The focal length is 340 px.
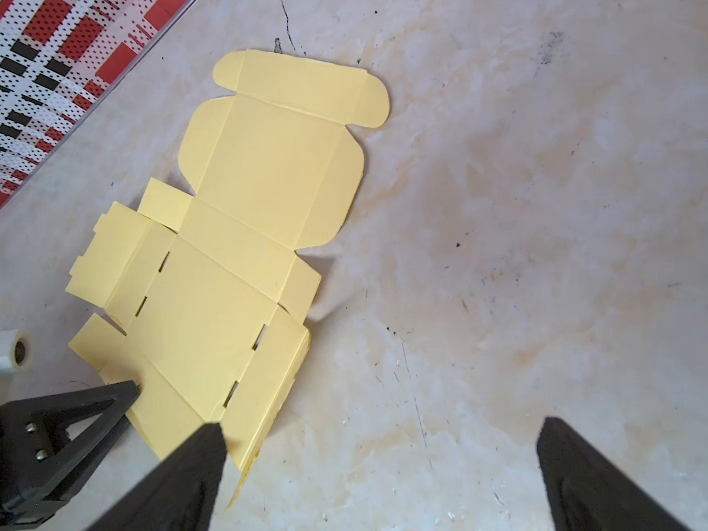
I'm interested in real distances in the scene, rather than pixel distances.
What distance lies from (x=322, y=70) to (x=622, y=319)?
26.8cm

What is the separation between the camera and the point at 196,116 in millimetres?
360

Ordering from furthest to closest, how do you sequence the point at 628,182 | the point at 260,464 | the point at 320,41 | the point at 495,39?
the point at 320,41, the point at 260,464, the point at 495,39, the point at 628,182

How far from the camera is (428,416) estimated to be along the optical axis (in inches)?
7.91

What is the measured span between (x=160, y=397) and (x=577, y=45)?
397 mm

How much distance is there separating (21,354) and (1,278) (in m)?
0.319

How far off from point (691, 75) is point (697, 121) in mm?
24

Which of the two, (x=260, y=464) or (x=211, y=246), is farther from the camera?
(x=211, y=246)

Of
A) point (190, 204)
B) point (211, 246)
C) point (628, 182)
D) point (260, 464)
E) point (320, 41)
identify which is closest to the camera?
point (628, 182)

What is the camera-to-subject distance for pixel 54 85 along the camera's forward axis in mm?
501

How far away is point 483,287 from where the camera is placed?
7.64 inches

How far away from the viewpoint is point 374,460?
21.4cm

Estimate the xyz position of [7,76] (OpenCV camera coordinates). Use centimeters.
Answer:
(-45.9, -23.6, 47.4)

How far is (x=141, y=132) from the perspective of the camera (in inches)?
16.11

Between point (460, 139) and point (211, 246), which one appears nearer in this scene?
point (460, 139)

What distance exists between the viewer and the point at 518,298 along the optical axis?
18.4 cm

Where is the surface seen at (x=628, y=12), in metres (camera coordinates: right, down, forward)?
(0.154, -0.133, 0.173)

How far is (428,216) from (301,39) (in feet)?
0.667

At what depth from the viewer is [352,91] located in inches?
10.31

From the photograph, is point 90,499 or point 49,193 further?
point 49,193

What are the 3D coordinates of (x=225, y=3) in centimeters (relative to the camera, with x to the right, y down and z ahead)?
(-13.7, -26.5, 36.4)

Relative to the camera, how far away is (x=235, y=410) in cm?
26.5

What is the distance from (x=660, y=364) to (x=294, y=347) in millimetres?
208
